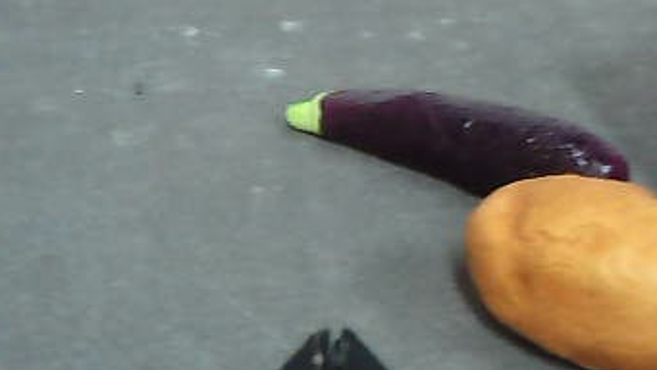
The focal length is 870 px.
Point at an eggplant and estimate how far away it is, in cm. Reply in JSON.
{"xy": [457, 135], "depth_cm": 38.7}
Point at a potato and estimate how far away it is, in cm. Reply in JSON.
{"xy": [611, 270], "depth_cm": 27.0}
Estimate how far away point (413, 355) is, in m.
0.308
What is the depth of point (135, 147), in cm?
43.5
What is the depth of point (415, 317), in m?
0.327
